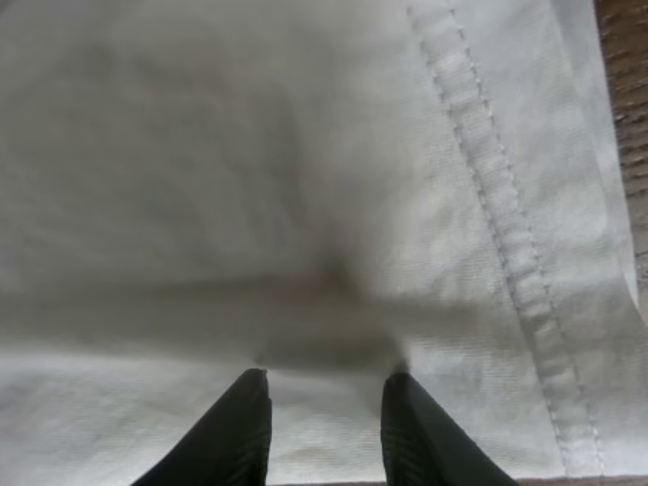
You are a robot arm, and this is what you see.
Compute the x-y correction (end-effector frame, no approach) needed to point the gripper at the stitched hem at (491, 178).
3.0 cm right, 4.2 cm up.
From the camera, how far is the stitched hem at (491, 178)?
About 8.7 cm.
